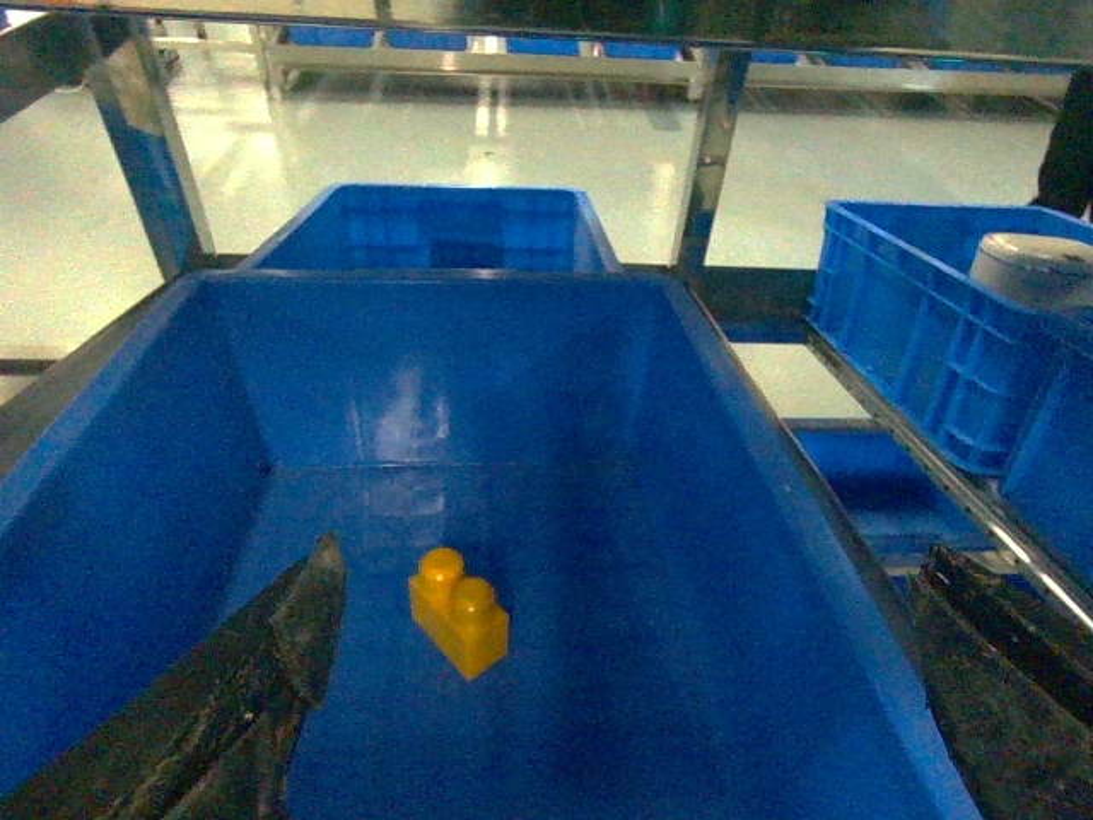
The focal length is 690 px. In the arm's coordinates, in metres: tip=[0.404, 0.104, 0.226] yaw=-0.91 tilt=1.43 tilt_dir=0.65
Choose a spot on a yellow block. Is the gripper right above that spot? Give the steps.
Yellow block: at (456, 610)
Spot straight below the gripper: below the image
Gap right in the image ≈ -0.062 m
Gap up in the image ≈ 0.180 m
Image right, in the arm's axes = (cos(yaw), sin(yaw)) = (cos(-0.91), sin(-0.91)) = (0.614, -0.790)
Image up, in the arm's axes = (-sin(yaw), cos(yaw)) = (0.790, 0.614)
Move = gap right × image right + gap up × image up = -0.062 × (0.614, -0.790) + 0.180 × (0.790, 0.614) = (0.104, 0.160) m
Goal = tip + move = (0.404, 0.104) + (0.104, 0.160) = (0.508, 0.264) m
Length of the move = √(0.104² + 0.160²) = 0.191 m
Lined up (within 0.02 m)? 0.191 ≥ 0.02, so no
